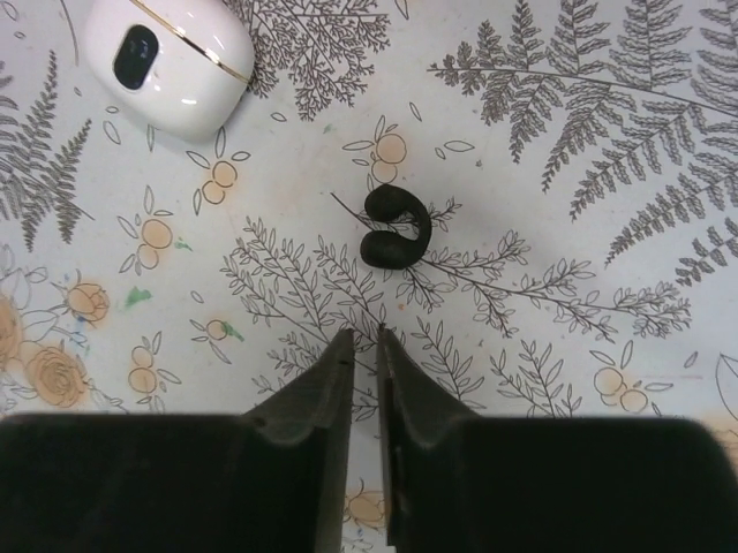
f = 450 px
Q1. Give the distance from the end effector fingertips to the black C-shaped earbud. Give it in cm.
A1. 3.0

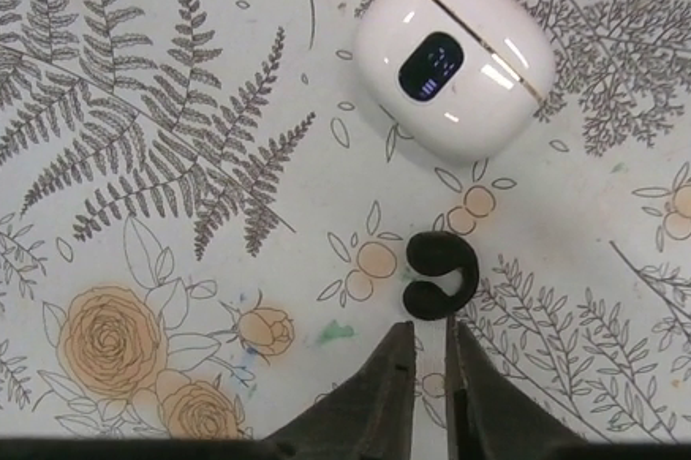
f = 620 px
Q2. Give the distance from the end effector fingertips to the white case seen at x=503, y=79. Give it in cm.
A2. 6.9

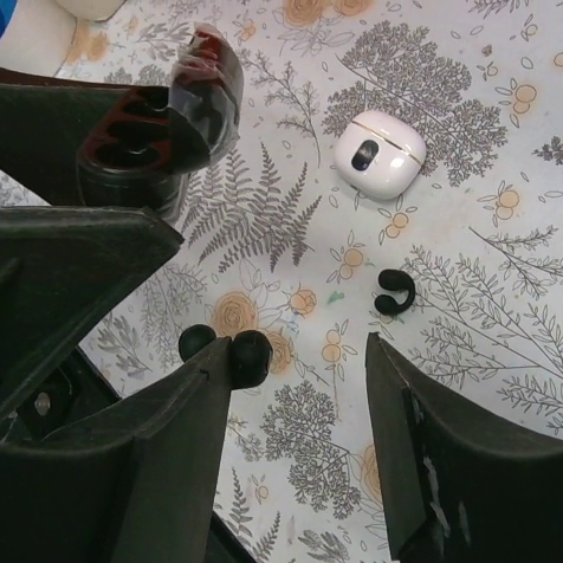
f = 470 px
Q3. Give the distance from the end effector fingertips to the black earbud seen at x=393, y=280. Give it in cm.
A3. 13.1

